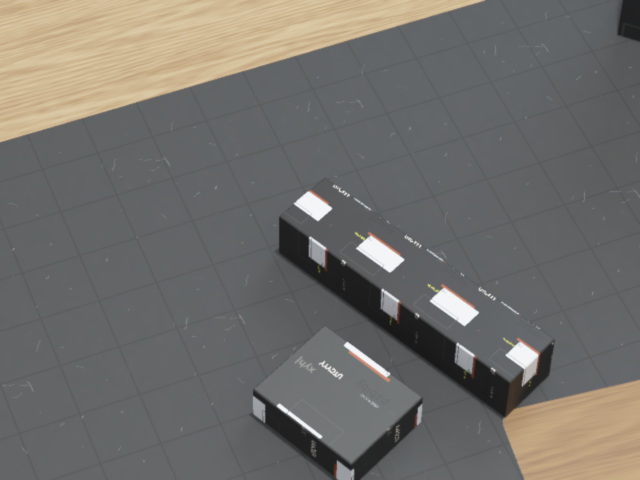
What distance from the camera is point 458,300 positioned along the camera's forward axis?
154.4cm

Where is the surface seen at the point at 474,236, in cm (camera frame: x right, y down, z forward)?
(10.8, -0.2, 163.1)

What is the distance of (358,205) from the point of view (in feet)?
5.223

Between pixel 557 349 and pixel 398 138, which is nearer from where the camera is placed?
pixel 557 349

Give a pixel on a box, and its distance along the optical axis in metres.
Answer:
(416,296), 1.545 metres

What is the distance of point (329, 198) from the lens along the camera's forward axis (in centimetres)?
159.5

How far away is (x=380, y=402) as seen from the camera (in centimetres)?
150.8

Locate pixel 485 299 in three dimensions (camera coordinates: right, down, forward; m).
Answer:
(0.110, 0.039, 1.544)

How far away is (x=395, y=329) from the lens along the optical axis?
1.568 m

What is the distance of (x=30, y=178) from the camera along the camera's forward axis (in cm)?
165.8

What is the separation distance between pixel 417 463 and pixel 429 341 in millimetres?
84

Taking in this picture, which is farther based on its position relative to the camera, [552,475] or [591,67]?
[591,67]

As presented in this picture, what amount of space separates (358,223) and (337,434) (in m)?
0.163

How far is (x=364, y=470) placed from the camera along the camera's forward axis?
4.932 ft

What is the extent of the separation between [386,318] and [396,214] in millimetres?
103

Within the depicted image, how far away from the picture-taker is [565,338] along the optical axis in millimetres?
1578

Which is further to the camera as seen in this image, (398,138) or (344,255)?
(398,138)

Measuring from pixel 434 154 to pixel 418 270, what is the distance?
144 mm
